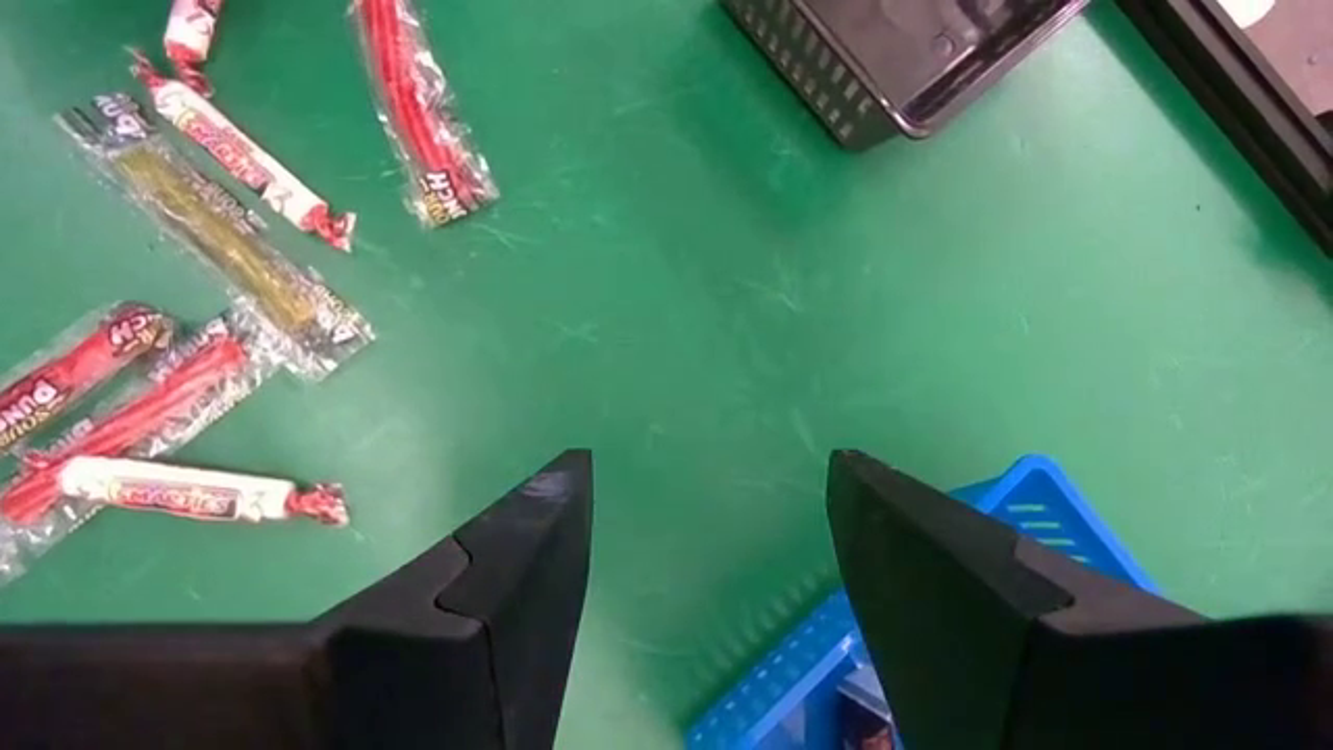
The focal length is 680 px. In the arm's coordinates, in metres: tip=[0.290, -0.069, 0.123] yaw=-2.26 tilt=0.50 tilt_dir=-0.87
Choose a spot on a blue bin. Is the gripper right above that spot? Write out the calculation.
Blue bin: at (775, 715)
Where the gripper would land: (661, 475)
Gap right in the image: about 0.028 m
Gap up in the image: about -0.066 m
Image right, in the arm's axes = (cos(yaw), sin(yaw)) = (cos(-2.26), sin(-2.26)) = (-0.636, -0.772)
Image up, in the arm's axes = (-sin(yaw), cos(yaw)) = (0.772, -0.636)
Move = gap right * image right + gap up * image up = 0.028 * (-0.636, -0.772) + (-0.066) * (0.772, -0.636) = (-0.069, 0.020) m
Target = tip + move = (0.290, -0.069) + (-0.069, 0.020) = (0.221, -0.049) m
Length of the move = sqrt((-0.069)^2 + 0.020^2) = 0.072 m
Lined up (within 0.02 m)? 0.072 >= 0.02, so no
